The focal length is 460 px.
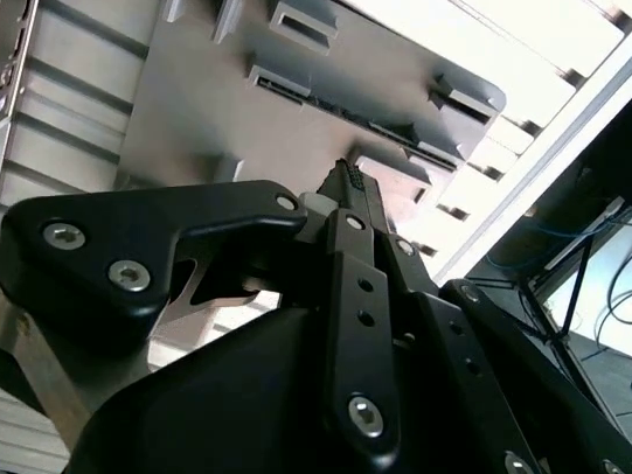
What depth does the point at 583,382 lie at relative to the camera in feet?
3.57

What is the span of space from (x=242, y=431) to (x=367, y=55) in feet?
0.83

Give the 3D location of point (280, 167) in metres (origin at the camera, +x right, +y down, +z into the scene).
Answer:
(-0.024, -0.047, 0.315)

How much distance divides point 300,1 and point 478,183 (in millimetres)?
177

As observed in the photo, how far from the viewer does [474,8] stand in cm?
26.5

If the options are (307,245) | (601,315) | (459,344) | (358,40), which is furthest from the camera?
(601,315)

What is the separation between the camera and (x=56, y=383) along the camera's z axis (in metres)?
0.07

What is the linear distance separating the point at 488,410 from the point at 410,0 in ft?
0.81

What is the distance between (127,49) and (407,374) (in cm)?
26.6

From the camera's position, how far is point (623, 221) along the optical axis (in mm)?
1099

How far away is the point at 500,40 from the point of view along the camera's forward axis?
27.5 centimetres

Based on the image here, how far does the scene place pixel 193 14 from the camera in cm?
25.7

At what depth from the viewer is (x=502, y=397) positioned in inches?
3.26

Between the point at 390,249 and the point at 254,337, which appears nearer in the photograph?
the point at 254,337

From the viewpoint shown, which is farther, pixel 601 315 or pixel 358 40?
pixel 601 315

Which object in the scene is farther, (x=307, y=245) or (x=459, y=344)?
(x=307, y=245)

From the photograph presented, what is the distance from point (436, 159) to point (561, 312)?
1294 millimetres

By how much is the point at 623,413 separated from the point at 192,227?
242.5 centimetres

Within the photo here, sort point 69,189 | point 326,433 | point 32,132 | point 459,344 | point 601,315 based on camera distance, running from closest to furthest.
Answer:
point 326,433 < point 459,344 < point 32,132 < point 69,189 < point 601,315

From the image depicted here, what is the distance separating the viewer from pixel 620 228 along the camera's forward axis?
122.9 cm

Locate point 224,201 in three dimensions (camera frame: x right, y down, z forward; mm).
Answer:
(-21, -8, 107)

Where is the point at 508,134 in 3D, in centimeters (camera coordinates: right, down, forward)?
(13.2, -7.0, 31.4)

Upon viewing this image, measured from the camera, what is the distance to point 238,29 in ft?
0.86
